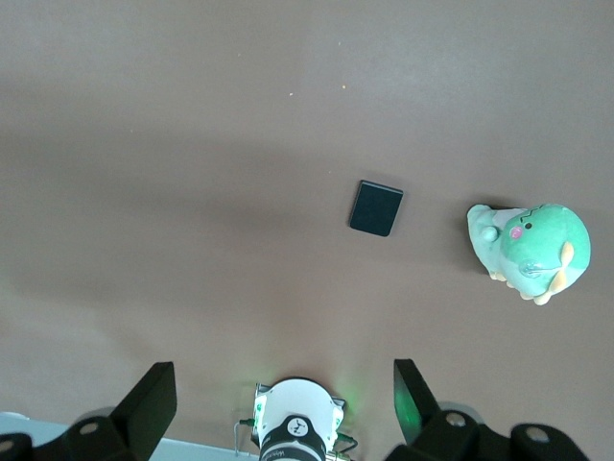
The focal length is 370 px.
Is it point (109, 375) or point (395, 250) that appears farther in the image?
point (109, 375)

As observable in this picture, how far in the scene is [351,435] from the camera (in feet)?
2.662

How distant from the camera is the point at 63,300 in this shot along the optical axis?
0.746m

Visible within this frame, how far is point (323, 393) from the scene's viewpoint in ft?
2.493

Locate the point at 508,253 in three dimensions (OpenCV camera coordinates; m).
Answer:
(0.267, 0.028, 0.493)

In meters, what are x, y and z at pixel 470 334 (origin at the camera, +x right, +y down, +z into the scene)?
(0.307, 0.196, 0.704)

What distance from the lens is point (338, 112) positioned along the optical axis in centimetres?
58.8

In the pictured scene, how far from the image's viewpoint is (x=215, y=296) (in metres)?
0.717

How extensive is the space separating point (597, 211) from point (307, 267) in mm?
495

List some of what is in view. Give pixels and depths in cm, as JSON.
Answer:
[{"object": "brown table", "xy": [192, 144], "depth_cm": 62.1}, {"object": "phone", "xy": [376, 207], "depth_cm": 62.8}, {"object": "green dinosaur plush", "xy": [531, 249], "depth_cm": 46.7}]

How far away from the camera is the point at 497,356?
0.716m

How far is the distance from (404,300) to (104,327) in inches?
24.01

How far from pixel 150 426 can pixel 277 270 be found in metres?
0.564

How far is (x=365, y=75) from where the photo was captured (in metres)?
0.566

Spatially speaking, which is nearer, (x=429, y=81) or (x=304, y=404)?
(x=429, y=81)

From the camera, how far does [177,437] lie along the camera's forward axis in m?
0.853

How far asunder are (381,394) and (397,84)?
23.53 inches

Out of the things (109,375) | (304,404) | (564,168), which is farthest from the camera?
(109,375)
